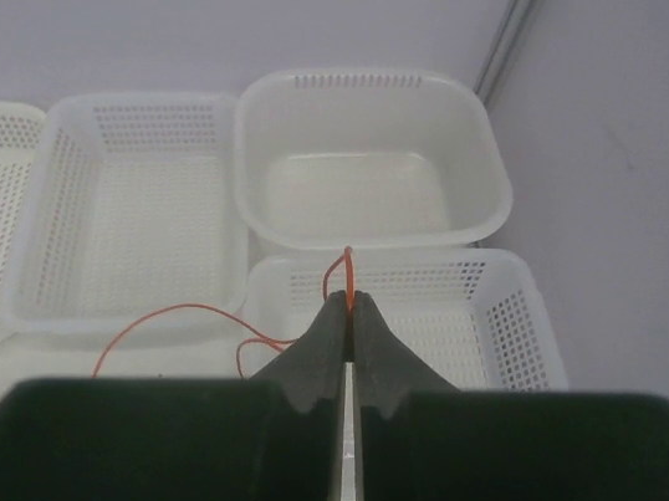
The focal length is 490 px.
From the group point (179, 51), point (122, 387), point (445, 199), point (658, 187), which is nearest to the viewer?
point (122, 387)

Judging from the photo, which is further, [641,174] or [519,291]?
[519,291]

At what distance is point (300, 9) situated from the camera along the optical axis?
606mm

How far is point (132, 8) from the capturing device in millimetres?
587

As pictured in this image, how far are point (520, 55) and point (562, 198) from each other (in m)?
0.22

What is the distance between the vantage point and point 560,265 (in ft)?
1.88

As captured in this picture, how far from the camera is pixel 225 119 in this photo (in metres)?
0.72

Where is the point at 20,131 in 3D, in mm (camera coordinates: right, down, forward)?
(-460, -175, 717)

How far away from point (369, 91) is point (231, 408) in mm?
720

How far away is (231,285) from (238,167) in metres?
0.14

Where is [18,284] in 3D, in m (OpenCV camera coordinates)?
(-0.353, 0.037, 0.549)

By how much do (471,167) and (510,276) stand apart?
0.17 m

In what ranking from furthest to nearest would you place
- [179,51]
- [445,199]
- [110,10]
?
[445,199], [179,51], [110,10]

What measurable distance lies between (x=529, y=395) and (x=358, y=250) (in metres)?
0.53

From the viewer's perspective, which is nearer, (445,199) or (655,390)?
(655,390)

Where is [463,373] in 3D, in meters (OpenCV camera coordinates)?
(0.169, 0.161, 0.631)

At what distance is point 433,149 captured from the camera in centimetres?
78.3

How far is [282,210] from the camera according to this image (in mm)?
738

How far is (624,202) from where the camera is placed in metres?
0.46

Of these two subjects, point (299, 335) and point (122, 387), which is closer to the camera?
point (122, 387)

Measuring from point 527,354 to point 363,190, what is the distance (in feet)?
1.14

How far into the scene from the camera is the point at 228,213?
2.365 feet

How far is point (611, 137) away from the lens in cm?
47.8
